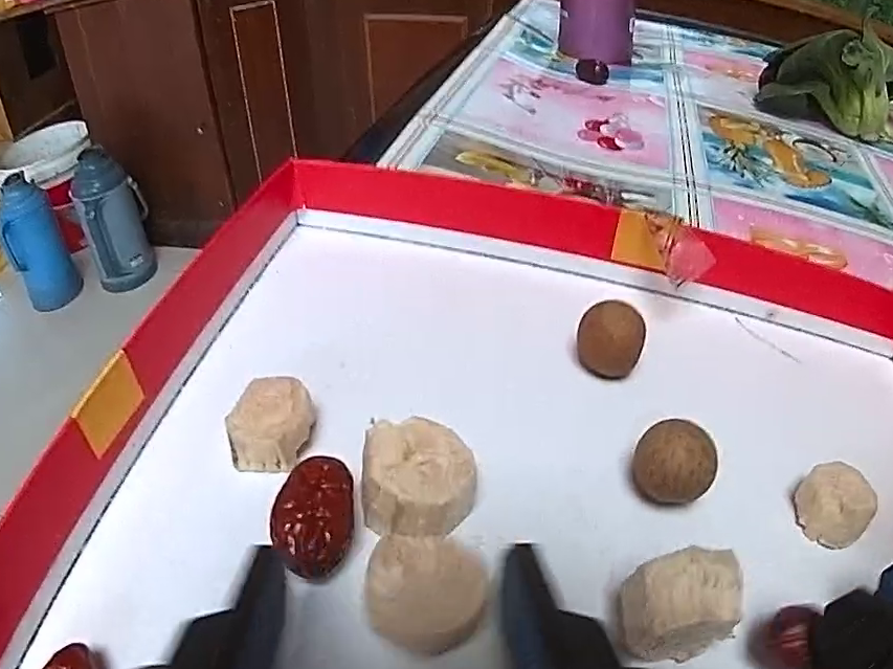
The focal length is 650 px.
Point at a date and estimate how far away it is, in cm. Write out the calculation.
Pixel: (314, 516)
Opposite edges: (312, 456), (312, 582)
Apparent size = 582 − 456 = 126 px
True size ≈ 2.9 cm
Depth = focal length × true size / apparent size = 650 × 2.9 / 126 = 15.0 cm
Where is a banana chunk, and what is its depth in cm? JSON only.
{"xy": [426, 593], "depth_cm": 13.1}
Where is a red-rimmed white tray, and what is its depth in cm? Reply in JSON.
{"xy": [188, 352], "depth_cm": 18.9}
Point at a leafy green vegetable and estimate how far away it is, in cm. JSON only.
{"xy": [832, 80], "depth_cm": 33.8}
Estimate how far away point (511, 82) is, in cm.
38.2
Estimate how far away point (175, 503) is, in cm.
16.0
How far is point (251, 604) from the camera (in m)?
0.097
